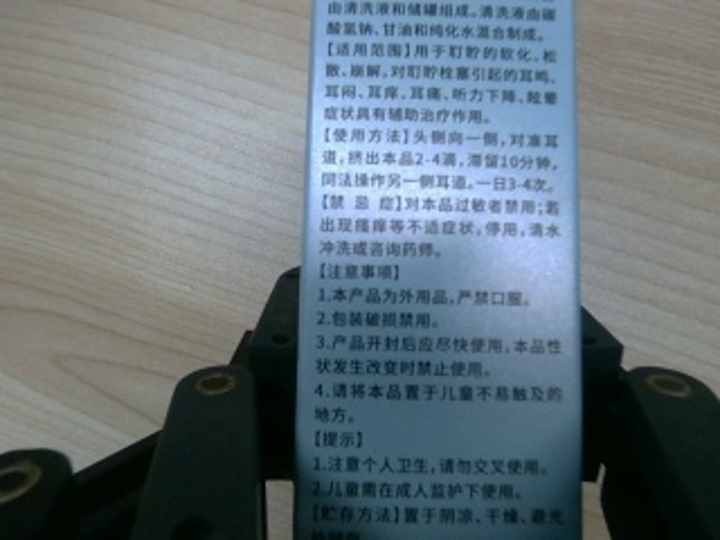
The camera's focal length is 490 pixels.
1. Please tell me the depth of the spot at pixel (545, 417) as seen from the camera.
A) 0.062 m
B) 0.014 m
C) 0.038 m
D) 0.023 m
A
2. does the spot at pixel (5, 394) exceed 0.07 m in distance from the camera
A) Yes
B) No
A
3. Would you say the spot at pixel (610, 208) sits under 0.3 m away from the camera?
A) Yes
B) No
A
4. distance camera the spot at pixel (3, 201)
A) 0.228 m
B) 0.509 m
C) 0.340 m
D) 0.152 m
D
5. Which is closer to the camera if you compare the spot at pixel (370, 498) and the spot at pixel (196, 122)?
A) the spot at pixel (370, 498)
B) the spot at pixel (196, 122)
A
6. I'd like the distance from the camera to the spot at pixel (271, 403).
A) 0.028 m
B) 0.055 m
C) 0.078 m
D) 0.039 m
C
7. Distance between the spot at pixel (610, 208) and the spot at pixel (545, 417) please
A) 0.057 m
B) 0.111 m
B
